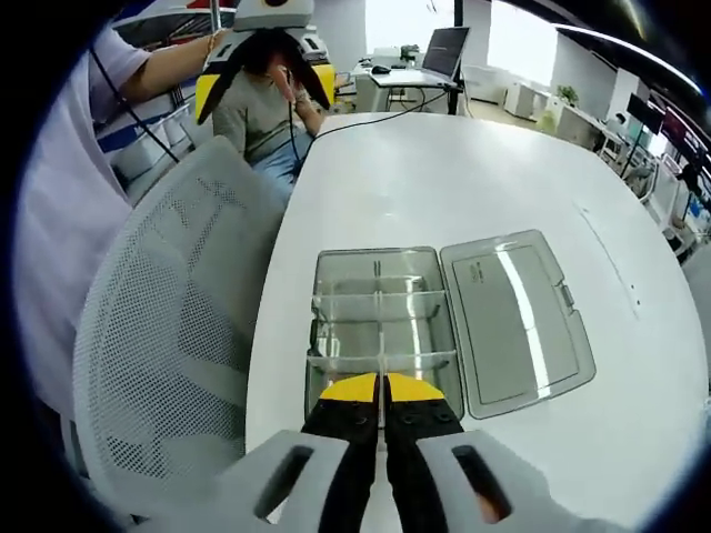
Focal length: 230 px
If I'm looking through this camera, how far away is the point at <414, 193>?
About 35.3 cm.
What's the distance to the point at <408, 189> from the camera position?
About 36.1 cm.
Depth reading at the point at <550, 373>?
About 13.3 cm.
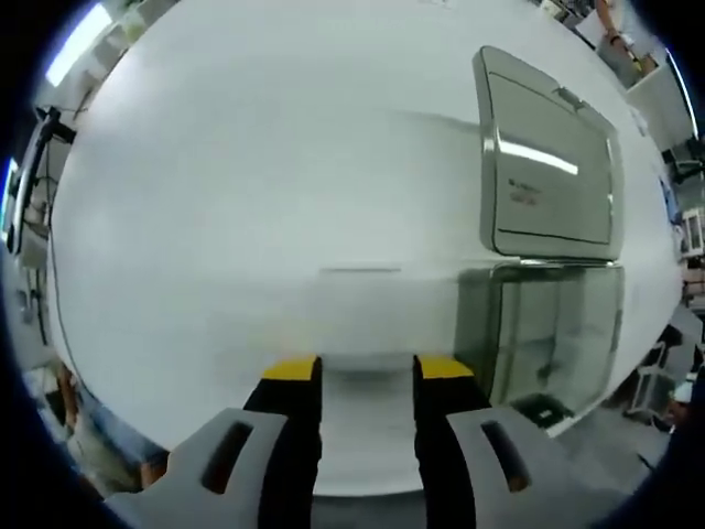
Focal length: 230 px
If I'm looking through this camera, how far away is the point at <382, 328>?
About 13.3 cm.
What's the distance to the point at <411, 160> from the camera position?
About 14.3 cm.
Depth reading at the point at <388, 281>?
About 13.6 cm.
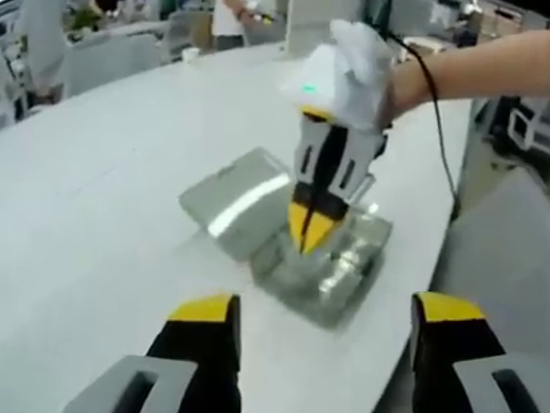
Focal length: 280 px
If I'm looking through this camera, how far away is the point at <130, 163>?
About 51.8 cm.
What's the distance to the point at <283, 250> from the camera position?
About 33.6 cm.
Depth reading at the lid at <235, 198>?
About 37.2 cm.
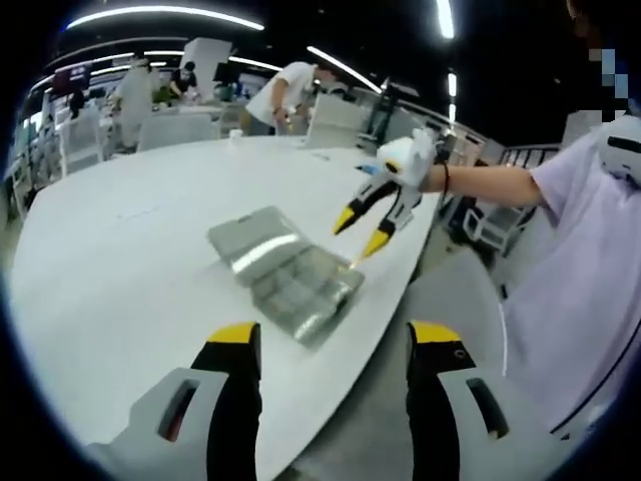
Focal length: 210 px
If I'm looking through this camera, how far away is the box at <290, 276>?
About 32.2 cm.
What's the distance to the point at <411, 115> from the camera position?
About 479.1 cm.
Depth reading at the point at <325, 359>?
About 26.7 cm.
